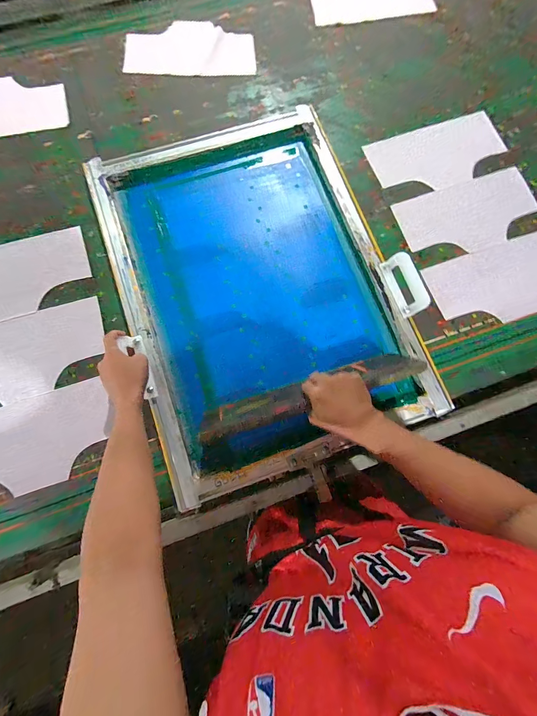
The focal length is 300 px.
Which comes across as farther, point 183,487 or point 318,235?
point 318,235

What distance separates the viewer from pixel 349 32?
0.787m

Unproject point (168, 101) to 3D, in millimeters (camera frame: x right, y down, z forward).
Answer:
(-244, -627, 736)

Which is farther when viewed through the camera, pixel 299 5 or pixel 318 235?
pixel 299 5

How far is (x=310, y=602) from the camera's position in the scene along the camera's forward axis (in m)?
0.303

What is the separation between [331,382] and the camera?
0.449 metres

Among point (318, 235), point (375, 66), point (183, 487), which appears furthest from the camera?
point (375, 66)

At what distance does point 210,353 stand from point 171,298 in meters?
0.144

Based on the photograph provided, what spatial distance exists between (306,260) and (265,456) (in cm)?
41.3

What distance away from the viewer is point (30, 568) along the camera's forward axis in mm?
533

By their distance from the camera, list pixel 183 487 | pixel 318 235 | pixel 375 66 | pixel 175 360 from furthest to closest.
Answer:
1. pixel 375 66
2. pixel 318 235
3. pixel 175 360
4. pixel 183 487

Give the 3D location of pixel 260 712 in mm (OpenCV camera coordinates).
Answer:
(-5, 230, 195)

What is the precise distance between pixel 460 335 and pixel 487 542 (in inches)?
18.88

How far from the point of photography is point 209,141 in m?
0.705

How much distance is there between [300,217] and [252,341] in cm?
30.5

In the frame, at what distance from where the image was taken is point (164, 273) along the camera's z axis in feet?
2.096

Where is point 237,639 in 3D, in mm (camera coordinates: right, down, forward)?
(-28, 259, 278)

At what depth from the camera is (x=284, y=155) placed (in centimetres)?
70.5

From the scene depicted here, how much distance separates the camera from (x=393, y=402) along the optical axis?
57.1 cm

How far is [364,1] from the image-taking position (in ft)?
2.646

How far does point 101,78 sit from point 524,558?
115.2 cm

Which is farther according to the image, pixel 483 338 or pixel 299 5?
pixel 299 5

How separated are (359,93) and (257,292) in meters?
0.587
